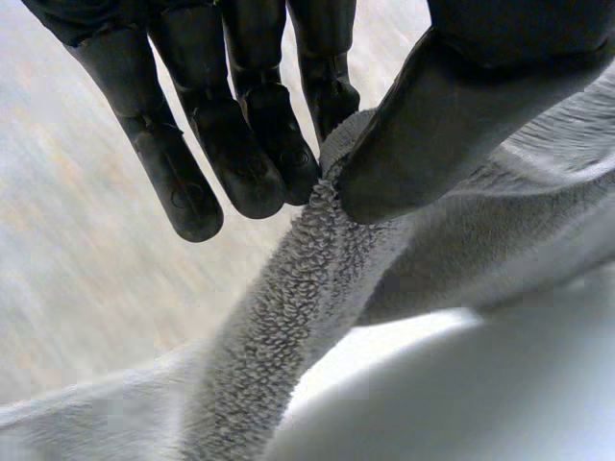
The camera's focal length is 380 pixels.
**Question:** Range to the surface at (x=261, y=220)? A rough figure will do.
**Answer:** 63 cm.

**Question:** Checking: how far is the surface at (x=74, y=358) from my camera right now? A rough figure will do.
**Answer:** 54 cm.

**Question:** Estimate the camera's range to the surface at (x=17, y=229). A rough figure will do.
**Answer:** 53 cm.

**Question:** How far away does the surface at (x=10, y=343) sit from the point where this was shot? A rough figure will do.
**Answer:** 52 cm.

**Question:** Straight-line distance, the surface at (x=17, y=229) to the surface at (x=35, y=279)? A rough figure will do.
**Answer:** 8 cm.

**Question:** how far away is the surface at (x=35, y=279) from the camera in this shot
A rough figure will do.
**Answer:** 53 cm.

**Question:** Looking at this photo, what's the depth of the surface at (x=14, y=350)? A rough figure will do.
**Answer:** 52 cm.

